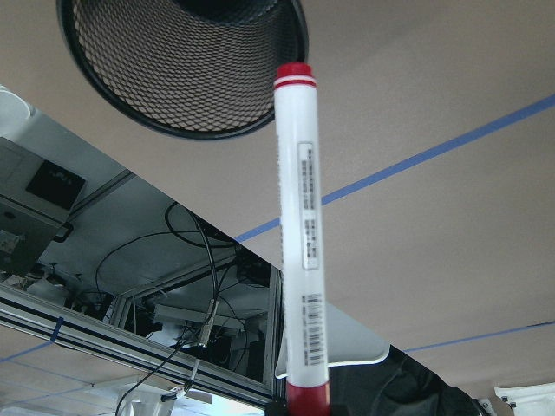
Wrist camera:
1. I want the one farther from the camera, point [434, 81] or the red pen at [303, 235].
point [434, 81]
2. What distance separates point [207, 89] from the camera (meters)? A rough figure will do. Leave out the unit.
0.20
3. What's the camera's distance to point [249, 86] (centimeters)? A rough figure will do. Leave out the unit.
20
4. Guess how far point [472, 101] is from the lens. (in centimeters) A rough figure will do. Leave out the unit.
28
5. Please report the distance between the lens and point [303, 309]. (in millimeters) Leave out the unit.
133
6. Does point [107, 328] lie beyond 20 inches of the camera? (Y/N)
Y.
